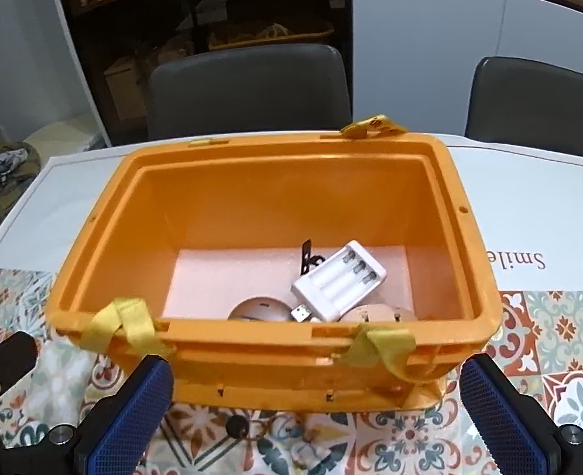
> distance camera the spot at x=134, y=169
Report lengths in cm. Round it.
approximately 32 centimeters
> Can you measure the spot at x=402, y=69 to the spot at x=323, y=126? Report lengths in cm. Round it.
approximately 39 centimeters
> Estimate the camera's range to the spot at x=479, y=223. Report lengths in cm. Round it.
approximately 41 centimeters
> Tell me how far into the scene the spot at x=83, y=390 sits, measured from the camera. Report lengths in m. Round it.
approximately 0.31 meters
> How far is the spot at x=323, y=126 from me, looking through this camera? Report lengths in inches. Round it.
approximately 25 inches
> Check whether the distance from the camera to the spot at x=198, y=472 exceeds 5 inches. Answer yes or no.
yes
